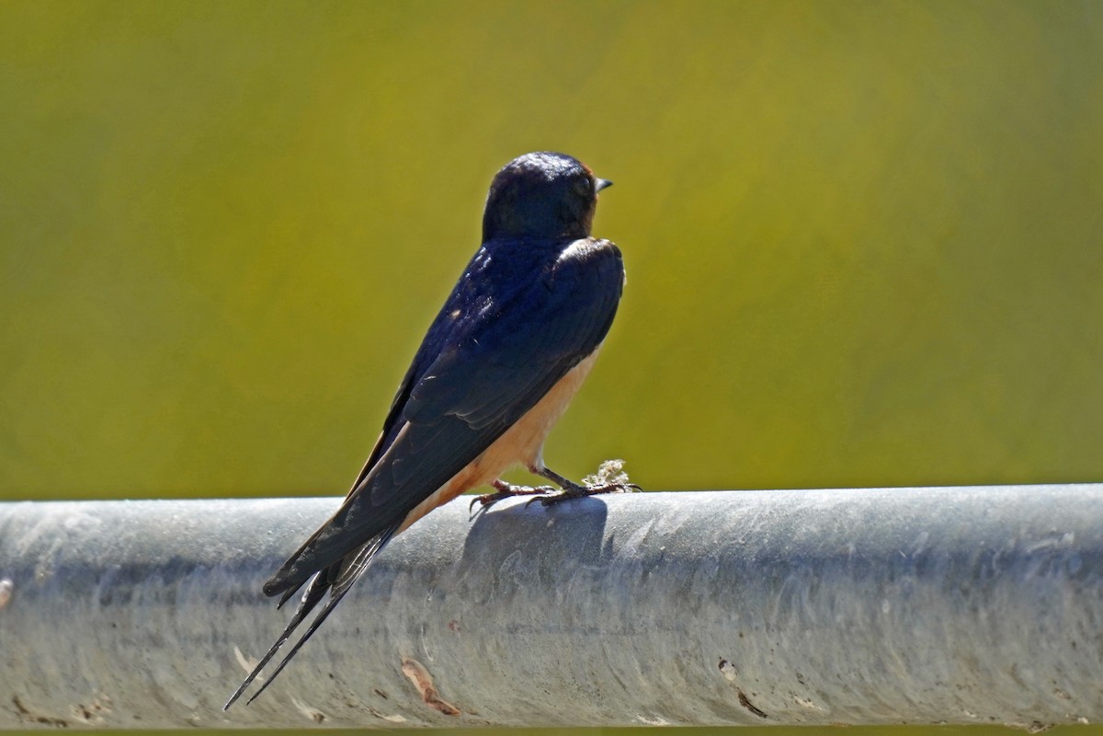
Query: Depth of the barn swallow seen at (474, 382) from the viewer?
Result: ~47.2 centimetres
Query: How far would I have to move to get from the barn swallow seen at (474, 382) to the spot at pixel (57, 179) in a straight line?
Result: ~24.1 centimetres
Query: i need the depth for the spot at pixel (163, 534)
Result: ~39.9 centimetres
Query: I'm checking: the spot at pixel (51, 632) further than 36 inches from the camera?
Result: No
